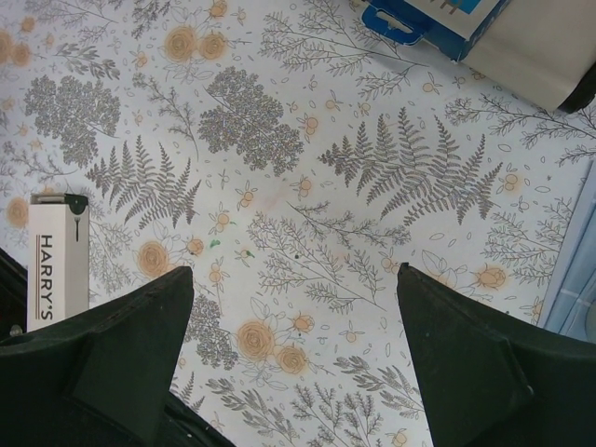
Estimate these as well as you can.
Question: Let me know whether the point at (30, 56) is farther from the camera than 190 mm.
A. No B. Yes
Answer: B

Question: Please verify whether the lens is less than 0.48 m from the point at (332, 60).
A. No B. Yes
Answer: B

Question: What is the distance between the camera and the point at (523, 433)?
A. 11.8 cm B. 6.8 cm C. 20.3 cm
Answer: B

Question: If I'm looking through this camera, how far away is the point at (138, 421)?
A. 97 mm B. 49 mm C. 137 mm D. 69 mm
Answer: A

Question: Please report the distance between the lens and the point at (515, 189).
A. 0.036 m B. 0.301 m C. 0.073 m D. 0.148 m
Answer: B

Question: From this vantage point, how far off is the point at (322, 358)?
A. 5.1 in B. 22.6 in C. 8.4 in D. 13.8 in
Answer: D

